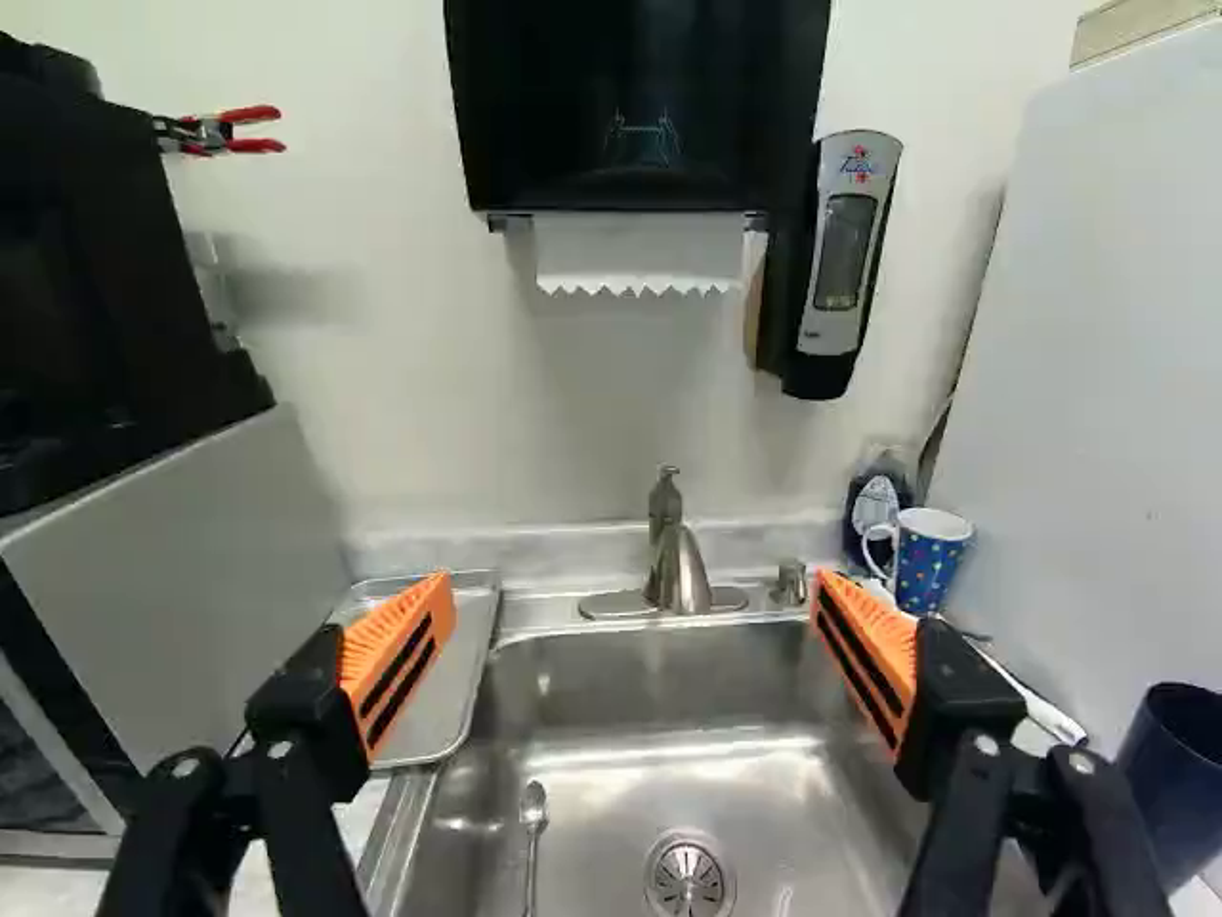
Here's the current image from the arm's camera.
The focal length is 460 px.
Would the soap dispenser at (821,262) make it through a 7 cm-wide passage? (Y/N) N.
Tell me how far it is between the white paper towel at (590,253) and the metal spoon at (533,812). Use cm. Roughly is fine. 69 cm.
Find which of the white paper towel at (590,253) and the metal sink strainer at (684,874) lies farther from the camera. The metal sink strainer.
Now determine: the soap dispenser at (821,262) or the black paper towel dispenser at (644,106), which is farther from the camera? The soap dispenser.
